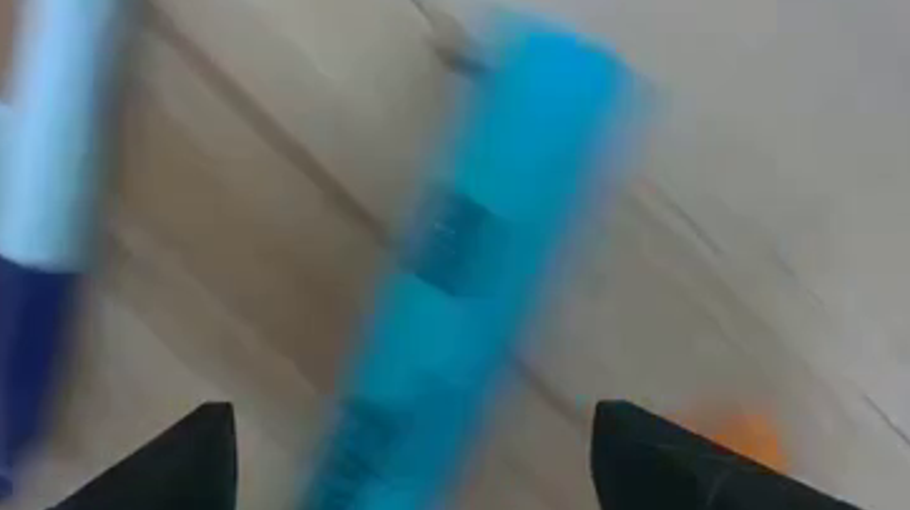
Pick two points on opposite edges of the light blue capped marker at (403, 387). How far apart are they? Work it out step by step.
Real size ≈ 1.8 cm
Opposite edges: (353, 367), (481, 419)
Size in the image = √((481 − 353)² + (419 − 367)²) = 138 px
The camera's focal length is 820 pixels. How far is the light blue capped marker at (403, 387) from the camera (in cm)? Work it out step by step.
Distance from the camera = focal length × real size / size in the image = 820 × 1.8 / 138 = 10.7 cm
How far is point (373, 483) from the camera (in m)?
0.108
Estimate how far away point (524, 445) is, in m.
0.119
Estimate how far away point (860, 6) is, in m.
0.103
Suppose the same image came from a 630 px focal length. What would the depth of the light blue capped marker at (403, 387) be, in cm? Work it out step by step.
Distance from the camera = focal length × real size / size in the image = 630 × 1.8 / 138 = 8.2 cm
